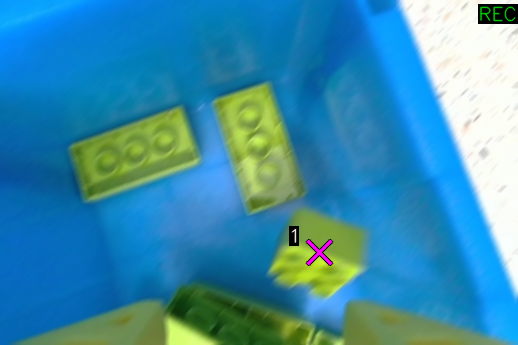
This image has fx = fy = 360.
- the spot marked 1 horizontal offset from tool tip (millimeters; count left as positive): -26
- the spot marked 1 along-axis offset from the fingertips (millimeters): 46
